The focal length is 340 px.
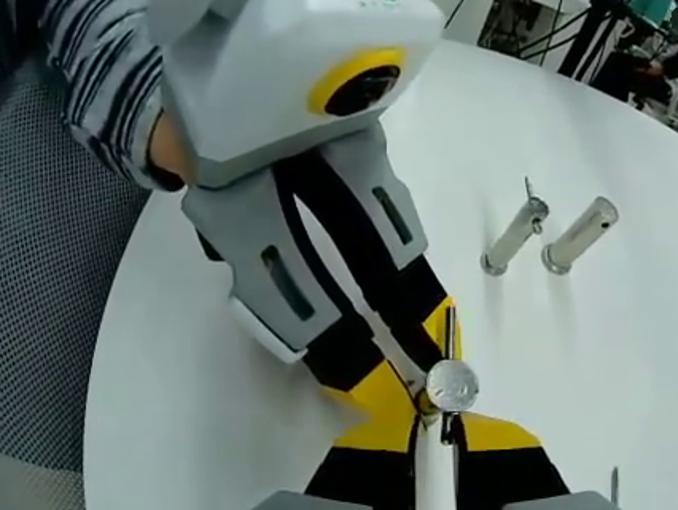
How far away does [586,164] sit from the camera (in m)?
0.266

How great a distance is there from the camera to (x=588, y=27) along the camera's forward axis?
0.418m

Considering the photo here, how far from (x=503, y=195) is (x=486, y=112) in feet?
0.380

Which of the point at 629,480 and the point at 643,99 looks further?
the point at 643,99

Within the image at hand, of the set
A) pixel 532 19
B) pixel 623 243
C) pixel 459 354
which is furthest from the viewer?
pixel 532 19

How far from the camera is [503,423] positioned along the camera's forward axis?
0.286 feet

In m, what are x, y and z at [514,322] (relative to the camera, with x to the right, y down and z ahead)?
(0.105, 0.041, 0.182)

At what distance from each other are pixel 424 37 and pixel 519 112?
0.986 ft

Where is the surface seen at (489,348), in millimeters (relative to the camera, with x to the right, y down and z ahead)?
(84, 54, 174)

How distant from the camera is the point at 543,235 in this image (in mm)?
217

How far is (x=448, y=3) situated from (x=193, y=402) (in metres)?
1.900

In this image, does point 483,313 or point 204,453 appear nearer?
point 204,453

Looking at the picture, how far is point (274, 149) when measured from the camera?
0.096 meters

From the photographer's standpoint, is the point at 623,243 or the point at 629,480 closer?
the point at 629,480

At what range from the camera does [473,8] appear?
4.247 ft

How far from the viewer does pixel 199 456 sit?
0.143 meters

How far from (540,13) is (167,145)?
2487 millimetres

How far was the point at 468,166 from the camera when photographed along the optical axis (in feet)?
0.818

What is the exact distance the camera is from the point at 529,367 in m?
0.167

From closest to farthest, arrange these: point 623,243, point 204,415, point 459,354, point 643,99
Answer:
point 459,354 → point 204,415 → point 623,243 → point 643,99

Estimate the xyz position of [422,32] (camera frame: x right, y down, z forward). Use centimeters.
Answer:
(1.8, -5.7, 7.1)

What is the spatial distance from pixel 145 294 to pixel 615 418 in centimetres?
31.1

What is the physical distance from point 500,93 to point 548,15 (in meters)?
2.073
